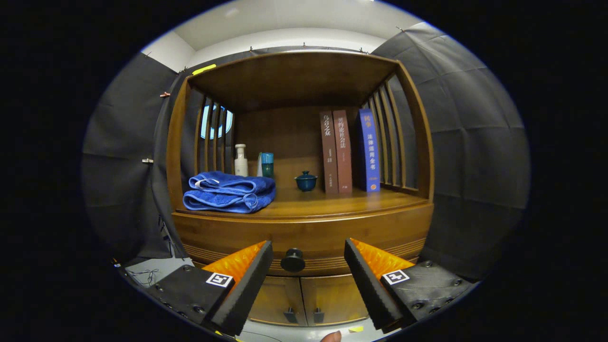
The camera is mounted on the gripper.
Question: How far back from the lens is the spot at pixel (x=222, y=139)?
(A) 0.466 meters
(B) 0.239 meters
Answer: A

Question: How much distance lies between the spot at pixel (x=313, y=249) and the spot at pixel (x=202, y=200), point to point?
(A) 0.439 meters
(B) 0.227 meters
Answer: B

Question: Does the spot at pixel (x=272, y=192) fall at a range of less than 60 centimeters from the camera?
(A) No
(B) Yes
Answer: B

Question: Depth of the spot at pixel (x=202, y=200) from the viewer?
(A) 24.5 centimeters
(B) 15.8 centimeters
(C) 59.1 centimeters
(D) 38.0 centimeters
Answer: A

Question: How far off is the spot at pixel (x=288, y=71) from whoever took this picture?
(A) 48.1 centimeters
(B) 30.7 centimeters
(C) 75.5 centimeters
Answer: B

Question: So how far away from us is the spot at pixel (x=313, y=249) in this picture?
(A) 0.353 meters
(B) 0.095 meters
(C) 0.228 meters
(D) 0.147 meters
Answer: C

